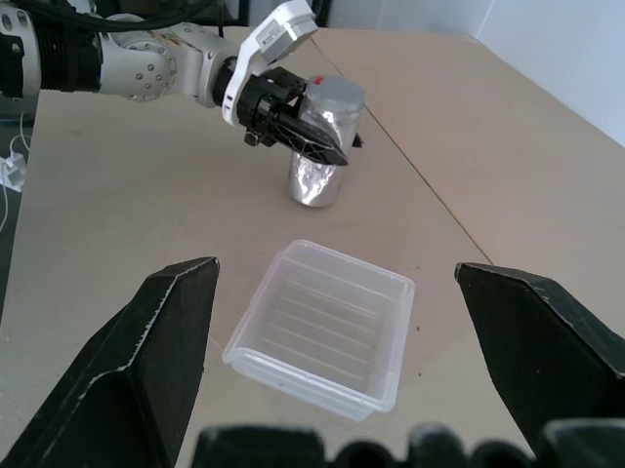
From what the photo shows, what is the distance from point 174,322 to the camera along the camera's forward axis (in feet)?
0.236

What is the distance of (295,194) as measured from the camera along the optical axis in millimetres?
371

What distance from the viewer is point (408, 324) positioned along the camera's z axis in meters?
0.308

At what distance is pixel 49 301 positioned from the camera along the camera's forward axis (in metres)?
0.268

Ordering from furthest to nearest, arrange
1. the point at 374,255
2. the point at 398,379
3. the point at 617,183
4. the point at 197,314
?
the point at 617,183, the point at 374,255, the point at 398,379, the point at 197,314

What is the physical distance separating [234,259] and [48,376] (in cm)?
14.7

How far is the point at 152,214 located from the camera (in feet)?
1.102

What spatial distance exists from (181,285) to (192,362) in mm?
18

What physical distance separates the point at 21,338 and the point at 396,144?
417 mm

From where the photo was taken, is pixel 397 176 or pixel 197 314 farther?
pixel 397 176

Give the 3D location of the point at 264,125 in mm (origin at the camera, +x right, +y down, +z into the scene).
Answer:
(-36, -89, 315)

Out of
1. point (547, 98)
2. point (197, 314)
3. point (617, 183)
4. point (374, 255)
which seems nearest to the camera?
point (197, 314)

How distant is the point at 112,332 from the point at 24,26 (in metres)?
0.284

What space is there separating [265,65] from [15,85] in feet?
0.583

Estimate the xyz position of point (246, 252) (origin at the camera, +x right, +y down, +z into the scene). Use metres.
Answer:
(-0.052, 0.016, 0.327)

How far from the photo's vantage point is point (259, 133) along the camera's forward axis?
0.325 m

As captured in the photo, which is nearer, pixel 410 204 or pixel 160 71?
pixel 160 71

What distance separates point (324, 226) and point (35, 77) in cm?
24.9

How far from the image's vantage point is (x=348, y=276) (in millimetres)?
318

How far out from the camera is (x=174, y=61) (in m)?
0.313

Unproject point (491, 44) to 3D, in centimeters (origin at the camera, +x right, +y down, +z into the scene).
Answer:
(36.8, -37.9, 76.1)

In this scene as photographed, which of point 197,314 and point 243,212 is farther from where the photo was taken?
point 243,212

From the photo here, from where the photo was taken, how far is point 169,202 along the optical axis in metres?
0.349
